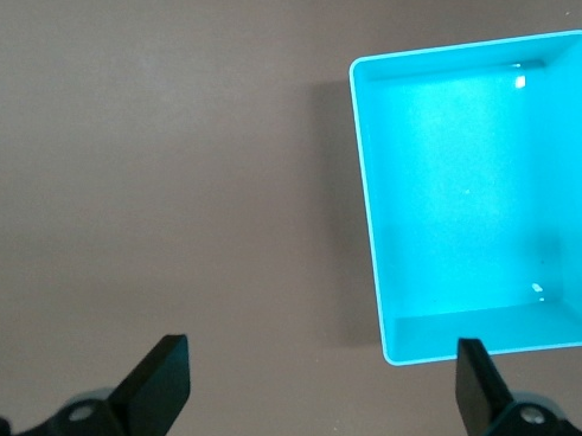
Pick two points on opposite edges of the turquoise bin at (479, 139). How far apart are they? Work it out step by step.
Physical span ~ 31.9 cm
Edges: (470, 44), (503, 352)
Span in pixels = sqrt((503 - 470)**2 + (352 - 44)**2) = 310 px
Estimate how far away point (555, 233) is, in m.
0.555
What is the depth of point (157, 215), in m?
0.577
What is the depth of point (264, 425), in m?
0.601
